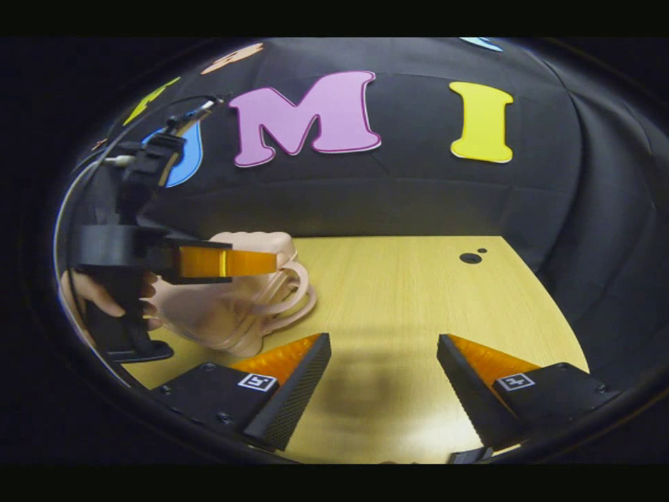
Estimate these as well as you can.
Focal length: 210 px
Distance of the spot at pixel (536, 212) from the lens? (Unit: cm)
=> 38.4 centimetres
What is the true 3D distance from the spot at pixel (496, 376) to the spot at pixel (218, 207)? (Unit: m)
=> 0.746 metres
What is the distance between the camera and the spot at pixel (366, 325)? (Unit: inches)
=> 12.5 inches
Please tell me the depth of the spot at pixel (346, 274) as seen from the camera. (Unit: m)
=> 0.457 metres
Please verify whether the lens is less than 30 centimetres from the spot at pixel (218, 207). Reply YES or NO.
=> NO
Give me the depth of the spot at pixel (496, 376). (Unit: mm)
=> 58 millimetres
